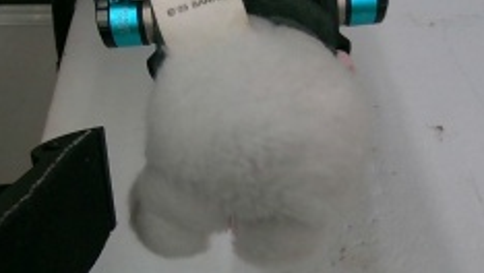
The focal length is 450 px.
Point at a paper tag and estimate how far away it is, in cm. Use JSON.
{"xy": [195, 1], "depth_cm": 8.9}
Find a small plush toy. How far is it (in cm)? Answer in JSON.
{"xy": [253, 172], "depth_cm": 8.2}
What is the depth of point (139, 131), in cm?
29.3
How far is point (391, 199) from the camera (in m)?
0.264
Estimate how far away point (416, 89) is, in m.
0.323
